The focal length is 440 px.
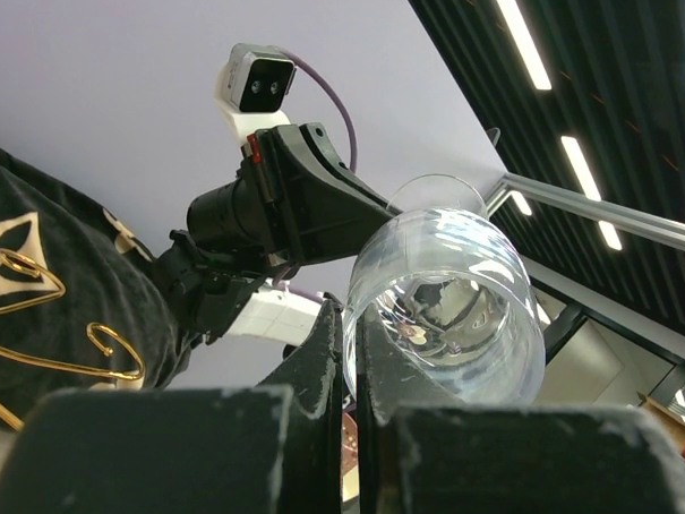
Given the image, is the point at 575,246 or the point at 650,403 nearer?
the point at 650,403

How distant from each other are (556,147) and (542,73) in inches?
26.26

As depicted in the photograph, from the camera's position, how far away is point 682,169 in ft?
7.30

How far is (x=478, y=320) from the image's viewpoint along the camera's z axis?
0.490 feet

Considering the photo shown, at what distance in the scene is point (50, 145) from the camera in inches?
25.41

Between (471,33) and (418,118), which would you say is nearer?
(418,118)

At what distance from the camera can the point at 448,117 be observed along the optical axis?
0.92m

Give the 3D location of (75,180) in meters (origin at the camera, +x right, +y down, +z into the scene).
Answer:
(-0.408, -0.117, 0.676)

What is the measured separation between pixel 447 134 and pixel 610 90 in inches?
69.03

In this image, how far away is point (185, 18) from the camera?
65.6 cm

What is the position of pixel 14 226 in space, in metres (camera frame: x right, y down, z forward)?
(-0.404, -0.037, 0.545)

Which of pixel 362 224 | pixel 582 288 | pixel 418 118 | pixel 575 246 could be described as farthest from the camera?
pixel 582 288

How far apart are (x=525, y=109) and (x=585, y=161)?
1.657 ft

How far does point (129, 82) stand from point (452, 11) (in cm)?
248.0

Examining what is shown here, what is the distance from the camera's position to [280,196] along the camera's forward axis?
0.31 m

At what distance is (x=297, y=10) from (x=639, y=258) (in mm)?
3470

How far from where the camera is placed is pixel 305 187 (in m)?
0.31

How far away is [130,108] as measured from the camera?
671 mm

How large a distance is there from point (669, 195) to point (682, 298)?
1263mm

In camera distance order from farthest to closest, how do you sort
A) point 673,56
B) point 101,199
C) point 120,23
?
1. point 673,56
2. point 101,199
3. point 120,23

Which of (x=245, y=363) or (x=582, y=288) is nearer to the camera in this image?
(x=245, y=363)

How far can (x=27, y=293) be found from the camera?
54.0cm

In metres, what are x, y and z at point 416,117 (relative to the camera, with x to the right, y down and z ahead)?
(0.148, -0.282, 0.885)
